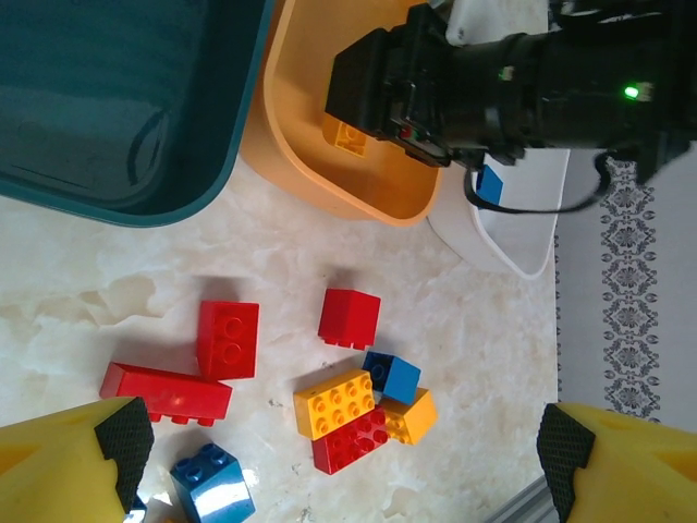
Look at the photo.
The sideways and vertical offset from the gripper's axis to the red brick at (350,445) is 0.005 m to the right and 0.199 m down.
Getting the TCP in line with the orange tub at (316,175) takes 0.017 m to the left and 0.007 m up.
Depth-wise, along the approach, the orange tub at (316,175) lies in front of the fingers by 0.185 m.
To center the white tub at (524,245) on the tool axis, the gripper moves 0.203 m to the right and 0.120 m down.
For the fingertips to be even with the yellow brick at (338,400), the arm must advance 0.177 m.
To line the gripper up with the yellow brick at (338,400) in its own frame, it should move 0.005 m to the left and 0.162 m down.
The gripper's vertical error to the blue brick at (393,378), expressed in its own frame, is 0.164 m down.
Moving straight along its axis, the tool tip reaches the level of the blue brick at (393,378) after 0.204 m.
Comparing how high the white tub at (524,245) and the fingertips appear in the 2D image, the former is higher.
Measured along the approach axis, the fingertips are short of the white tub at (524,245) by 0.375 m.
